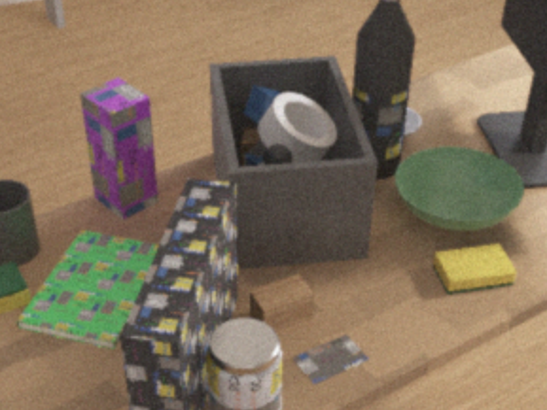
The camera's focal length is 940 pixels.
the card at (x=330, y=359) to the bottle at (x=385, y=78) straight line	0.45 m
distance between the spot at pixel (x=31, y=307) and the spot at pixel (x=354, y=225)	0.46 m
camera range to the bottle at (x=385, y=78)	1.42 m
